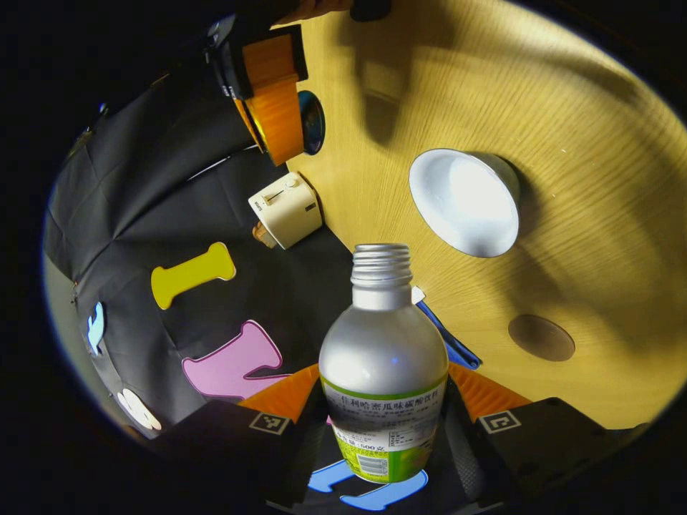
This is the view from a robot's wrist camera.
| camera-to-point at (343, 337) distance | 8.6 centimetres |
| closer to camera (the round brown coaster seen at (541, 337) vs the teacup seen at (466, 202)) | the teacup |
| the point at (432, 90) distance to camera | 9.0 centimetres |
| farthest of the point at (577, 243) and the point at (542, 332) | the point at (542, 332) |
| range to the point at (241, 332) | 47.5 centimetres |
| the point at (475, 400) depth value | 7.0 centimetres |
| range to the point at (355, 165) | 25.5 centimetres |
